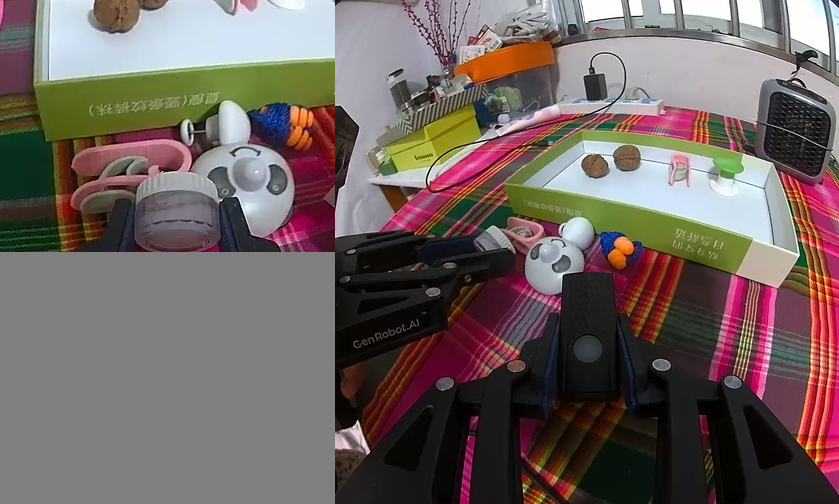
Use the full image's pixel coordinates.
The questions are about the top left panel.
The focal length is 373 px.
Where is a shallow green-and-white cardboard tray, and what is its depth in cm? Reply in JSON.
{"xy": [225, 94], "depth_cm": 16.9}
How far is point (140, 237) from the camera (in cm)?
11.0
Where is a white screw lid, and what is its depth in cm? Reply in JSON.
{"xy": [178, 183], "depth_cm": 11.1}
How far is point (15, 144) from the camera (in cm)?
16.4
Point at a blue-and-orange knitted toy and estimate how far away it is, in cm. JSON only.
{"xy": [282, 124], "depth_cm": 16.9}
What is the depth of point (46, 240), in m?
0.135
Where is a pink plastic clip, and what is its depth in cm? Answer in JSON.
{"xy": [116, 172], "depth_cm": 14.9}
